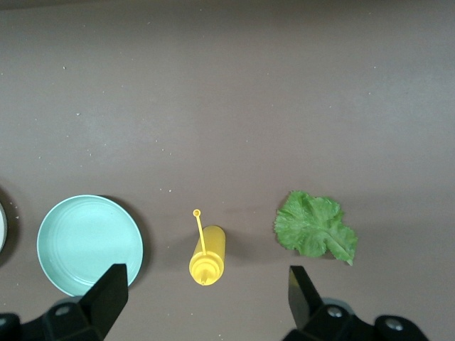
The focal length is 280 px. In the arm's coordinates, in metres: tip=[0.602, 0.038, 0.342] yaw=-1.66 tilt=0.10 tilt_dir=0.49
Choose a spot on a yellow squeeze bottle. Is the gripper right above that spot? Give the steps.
Yellow squeeze bottle: pixel (207, 259)
Going straight down, the gripper lands at: (231, 197)
Gap right in the image ≈ -0.027 m
Gap up in the image ≈ -0.066 m
Image right, in the arm's axes = (cos(yaw), sin(yaw)) = (cos(-1.66), sin(-1.66)) = (-0.089, -0.996)
Image up, in the arm's axes = (-sin(yaw), cos(yaw)) = (0.996, -0.089)
Move = gap right * image right + gap up * image up = -0.027 * (-0.089, -0.996) + (-0.066) * (0.996, -0.089) = (-0.063, 0.033) m
New position = tip + move = (0.602, 0.038) + (-0.063, 0.033) = (0.539, 0.071) m
Length of the move = sqrt((-0.063)^2 + 0.033^2) = 0.071 m
Lined up (within 0.02 m)? 0.071 >= 0.02, so no
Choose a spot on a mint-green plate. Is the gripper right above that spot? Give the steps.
Mint-green plate: pixel (87, 234)
Going straight down, the gripper lands at: (231, 197)
Gap right in the image ≈ -0.275 m
Gap up in the image ≈ -0.069 m
Image right, in the arm's axes = (cos(yaw), sin(yaw)) = (cos(-1.66), sin(-1.66)) = (-0.089, -0.996)
Image up, in the arm's axes = (-sin(yaw), cos(yaw)) = (0.996, -0.089)
Move = gap right * image right + gap up * image up = -0.275 * (-0.089, -0.996) + (-0.069) * (0.996, -0.089) = (-0.044, 0.280) m
New position = tip + move = (0.602, 0.038) + (-0.044, 0.280) = (0.558, 0.318) m
Length of the move = sqrt((-0.044)^2 + 0.280^2) = 0.283 m
Lined up (within 0.02 m)? 0.283 >= 0.02, so no
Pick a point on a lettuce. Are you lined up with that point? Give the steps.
Lettuce: pixel (310, 227)
Going straight down, the gripper lands at: (231, 197)
Gap right in the image ≈ 0.141 m
Gap up in the image ≈ -0.057 m
Image right, in the arm's axes = (cos(yaw), sin(yaw)) = (cos(-1.66), sin(-1.66)) = (-0.089, -0.996)
Image up, in the arm's axes = (-sin(yaw), cos(yaw)) = (0.996, -0.089)
Move = gap right * image right + gap up * image up = 0.141 * (-0.089, -0.996) + (-0.057) * (0.996, -0.089) = (-0.069, -0.135) m
New position = tip + move = (0.602, 0.038) + (-0.069, -0.135) = (0.533, -0.097) m
Length of the move = sqrt((-0.069)^2 + (-0.135)^2) = 0.152 m
Lined up (within 0.02 m)? 0.152 >= 0.02, so no
